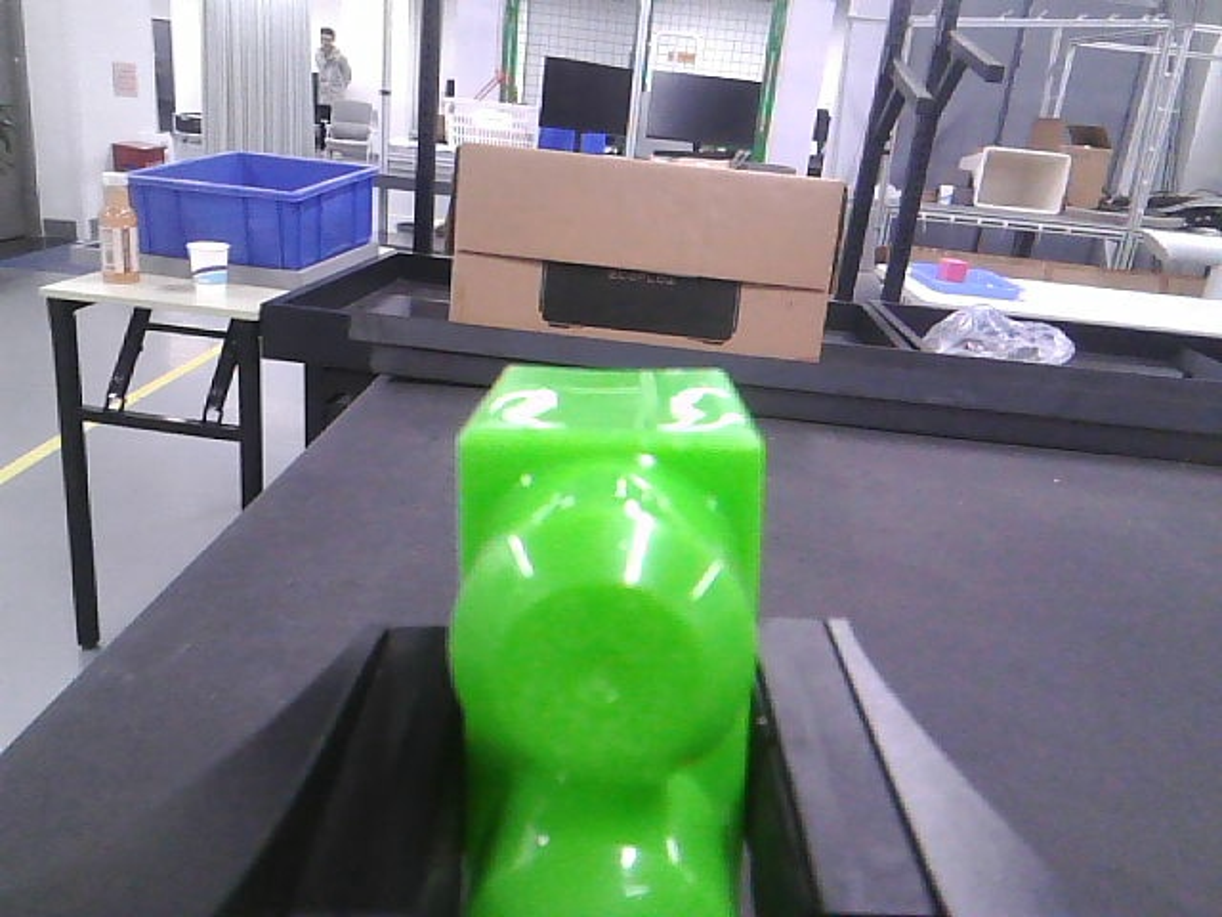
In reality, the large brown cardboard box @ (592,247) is 0.206 metres wide.
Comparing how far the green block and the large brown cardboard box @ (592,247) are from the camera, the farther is the large brown cardboard box.
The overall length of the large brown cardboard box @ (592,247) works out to 0.435 metres.
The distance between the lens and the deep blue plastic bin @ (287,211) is 1.633 metres.
